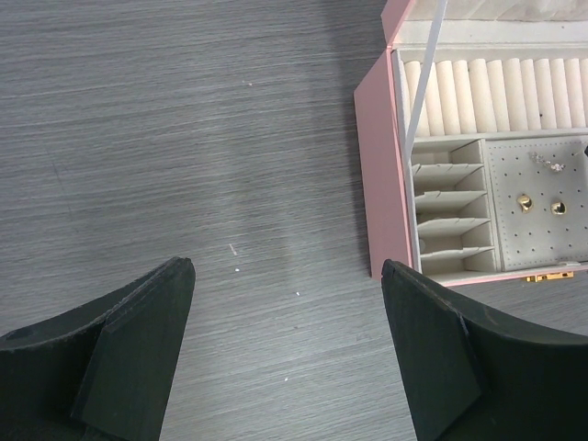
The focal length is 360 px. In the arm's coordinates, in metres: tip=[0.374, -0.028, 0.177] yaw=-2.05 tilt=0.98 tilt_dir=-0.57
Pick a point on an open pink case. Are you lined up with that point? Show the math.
Open pink case: at (372, 184)
Where the gripper would land if lowered straight down: (263, 262)
Error right in the image ≈ 0.088 m
Error up in the image ≈ 0.065 m
Image right, in the arm's axes = (cos(yaw), sin(yaw)) = (cos(-2.05), sin(-2.05)) = (-0.461, -0.887)
Image up, in the arm's axes = (-sin(yaw), cos(yaw)) = (0.887, -0.461)
Move = error right × image right + error up × image up = 0.088 × (-0.461, -0.887) + 0.065 × (0.887, -0.461) = (0.017, -0.108) m
Goal = tip + move = (0.374, -0.028) + (0.017, -0.108) = (0.391, -0.136) m
Length of the move = √(0.017² + (-0.108)²) = 0.109 m
Lined up (within 0.02 m)? 0.109 ≥ 0.02, so no
